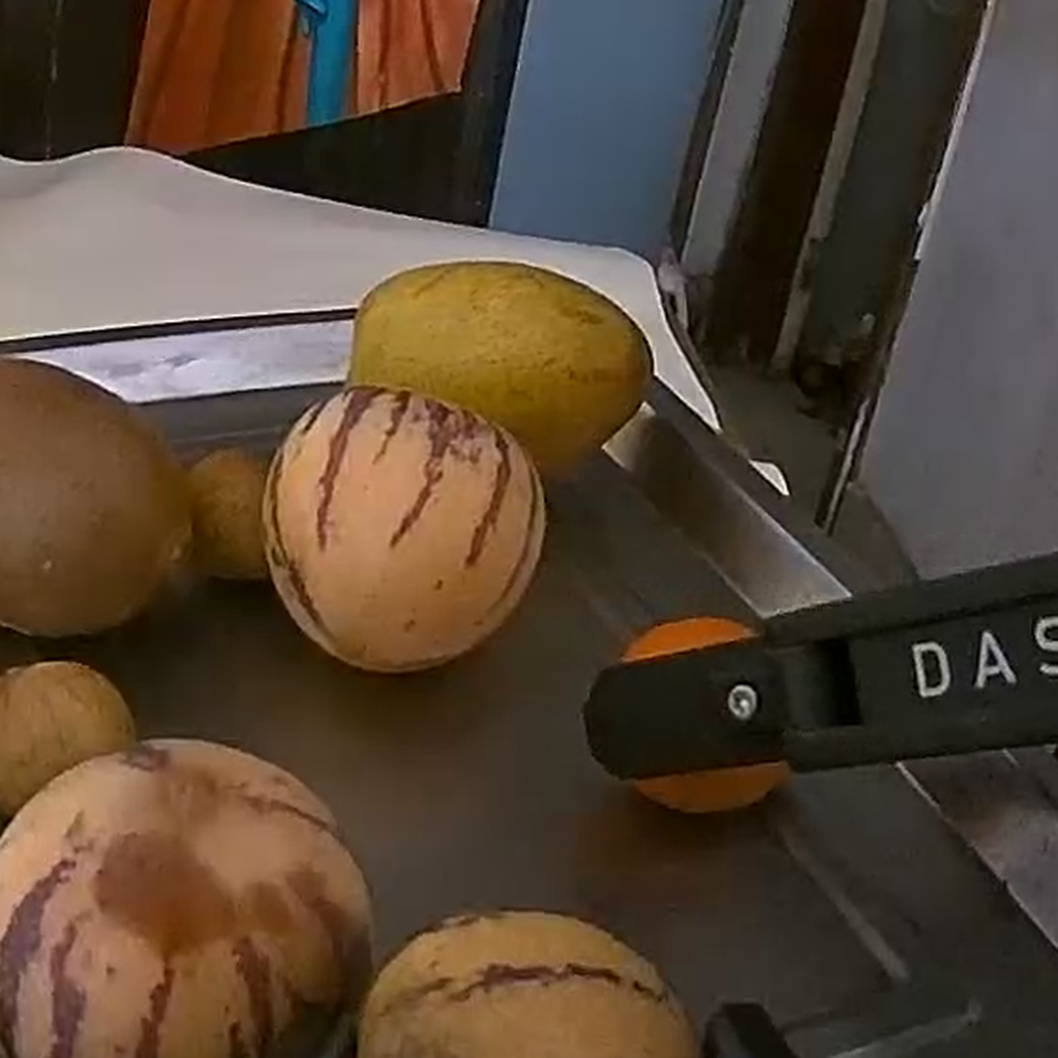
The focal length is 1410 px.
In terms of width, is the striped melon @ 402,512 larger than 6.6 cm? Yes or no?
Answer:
no
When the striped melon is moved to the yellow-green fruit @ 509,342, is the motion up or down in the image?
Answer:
up
